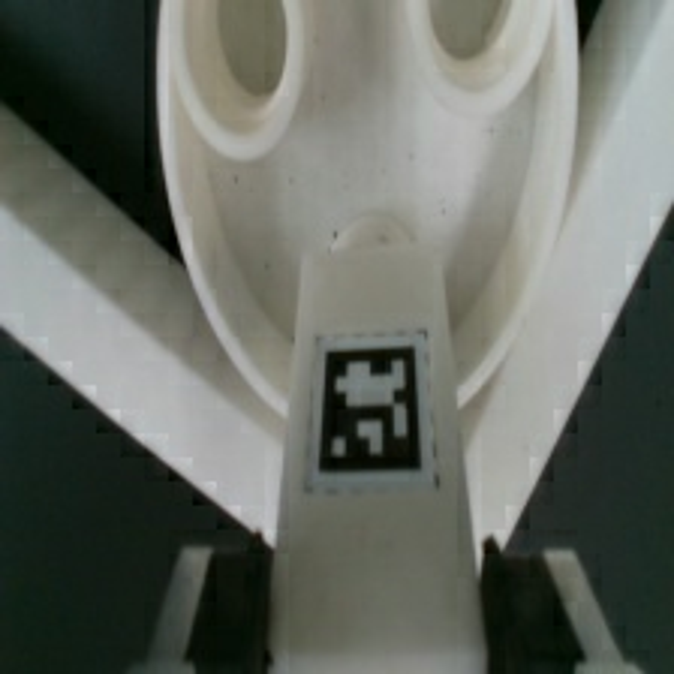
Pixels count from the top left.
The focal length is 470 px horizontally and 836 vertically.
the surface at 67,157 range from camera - 6.0 inches
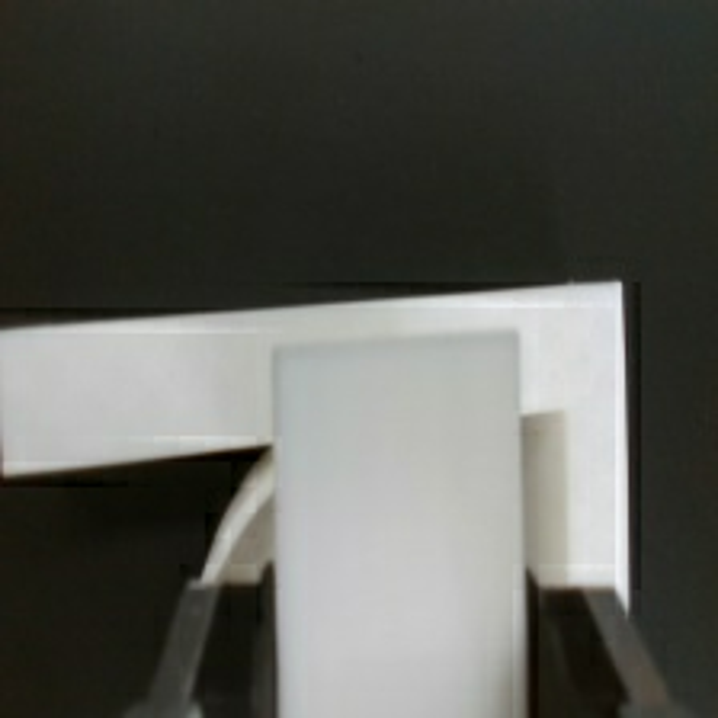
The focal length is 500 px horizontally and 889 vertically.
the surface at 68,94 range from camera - 6.0 inches
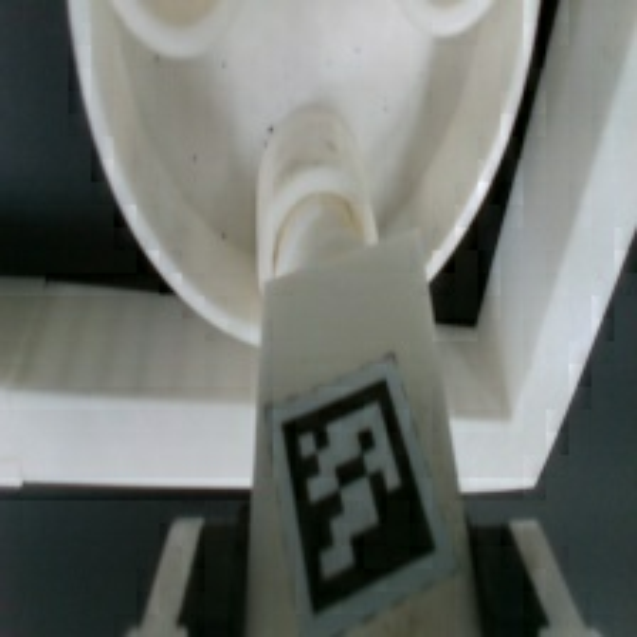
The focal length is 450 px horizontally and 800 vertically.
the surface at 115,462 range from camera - 5.3 inches
